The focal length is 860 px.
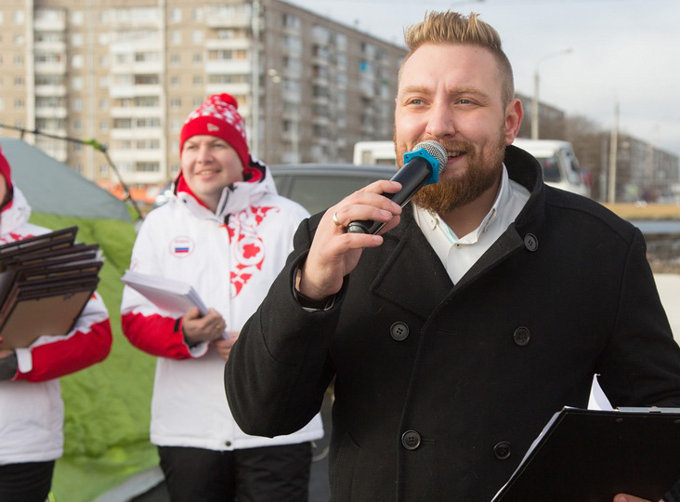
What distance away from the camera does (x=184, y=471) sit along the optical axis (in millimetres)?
3233

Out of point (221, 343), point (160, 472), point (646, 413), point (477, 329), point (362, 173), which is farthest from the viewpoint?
point (362, 173)

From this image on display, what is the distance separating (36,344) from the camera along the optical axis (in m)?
3.24

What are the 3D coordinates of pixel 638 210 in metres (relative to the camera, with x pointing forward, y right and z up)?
(39.21, 13.58, 1.83)

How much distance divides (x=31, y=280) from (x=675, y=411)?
7.50 ft

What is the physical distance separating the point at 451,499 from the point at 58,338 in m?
2.06

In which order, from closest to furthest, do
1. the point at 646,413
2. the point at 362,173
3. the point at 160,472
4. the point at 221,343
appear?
the point at 646,413
the point at 221,343
the point at 160,472
the point at 362,173

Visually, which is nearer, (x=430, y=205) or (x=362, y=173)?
(x=430, y=205)

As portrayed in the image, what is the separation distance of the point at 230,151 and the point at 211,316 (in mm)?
757

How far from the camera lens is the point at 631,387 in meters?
1.84

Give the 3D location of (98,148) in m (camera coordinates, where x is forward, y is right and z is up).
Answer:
(6.10, -1.70, 0.73)

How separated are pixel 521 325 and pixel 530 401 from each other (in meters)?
0.16

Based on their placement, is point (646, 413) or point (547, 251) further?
point (547, 251)

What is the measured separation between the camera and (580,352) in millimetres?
1805

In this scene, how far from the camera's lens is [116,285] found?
19.7 feet

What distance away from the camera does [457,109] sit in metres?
1.82

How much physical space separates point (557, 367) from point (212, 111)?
7.17 ft

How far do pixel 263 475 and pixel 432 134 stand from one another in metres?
1.83

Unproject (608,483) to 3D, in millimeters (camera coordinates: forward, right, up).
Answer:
(1526, 480, -416)

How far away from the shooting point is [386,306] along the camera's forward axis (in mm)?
1816

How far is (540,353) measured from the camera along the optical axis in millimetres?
1777

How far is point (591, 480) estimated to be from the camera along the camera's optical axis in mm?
1503
